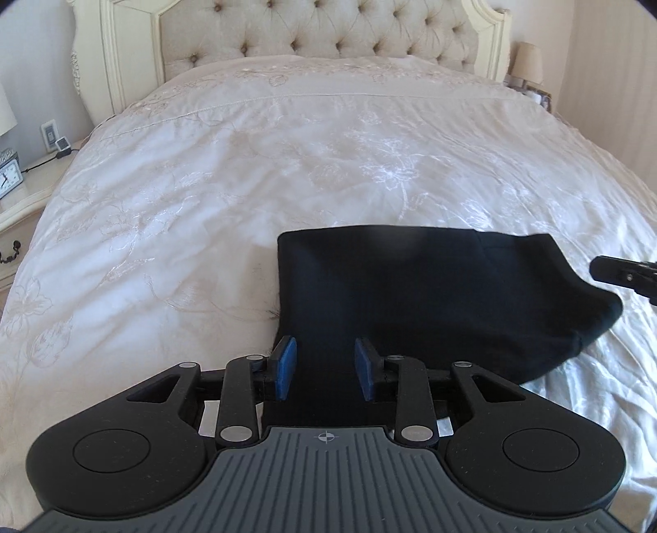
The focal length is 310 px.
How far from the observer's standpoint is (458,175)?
42.1 cm

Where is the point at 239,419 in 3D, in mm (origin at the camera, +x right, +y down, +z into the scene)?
(-21, 35, 66)

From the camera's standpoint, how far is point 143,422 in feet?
0.190

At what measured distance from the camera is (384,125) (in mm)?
555

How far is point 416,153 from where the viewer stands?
47.0cm

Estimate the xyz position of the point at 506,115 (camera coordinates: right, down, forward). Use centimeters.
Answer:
(54.9, -48.3, 72.3)

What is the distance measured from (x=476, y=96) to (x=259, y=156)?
0.747m

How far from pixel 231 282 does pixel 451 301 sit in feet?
0.624

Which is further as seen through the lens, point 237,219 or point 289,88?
point 289,88

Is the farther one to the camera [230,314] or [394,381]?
[230,314]

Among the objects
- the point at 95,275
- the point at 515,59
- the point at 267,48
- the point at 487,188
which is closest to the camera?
the point at 95,275

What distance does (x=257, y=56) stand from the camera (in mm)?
769

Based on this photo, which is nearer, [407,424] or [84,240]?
[407,424]

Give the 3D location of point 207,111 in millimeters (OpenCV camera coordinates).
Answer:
(-237, -322, 514)

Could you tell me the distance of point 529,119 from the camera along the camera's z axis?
786 millimetres

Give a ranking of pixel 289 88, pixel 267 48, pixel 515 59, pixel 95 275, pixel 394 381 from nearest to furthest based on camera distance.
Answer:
1. pixel 394 381
2. pixel 95 275
3. pixel 289 88
4. pixel 267 48
5. pixel 515 59

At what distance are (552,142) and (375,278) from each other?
891 millimetres

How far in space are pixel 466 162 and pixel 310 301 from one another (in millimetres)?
407

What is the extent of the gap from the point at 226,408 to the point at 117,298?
226 mm

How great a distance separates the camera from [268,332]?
0.756 feet

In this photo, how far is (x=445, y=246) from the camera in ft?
0.863

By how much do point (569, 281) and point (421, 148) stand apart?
35.2 cm

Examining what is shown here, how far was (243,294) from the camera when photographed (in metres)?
0.256
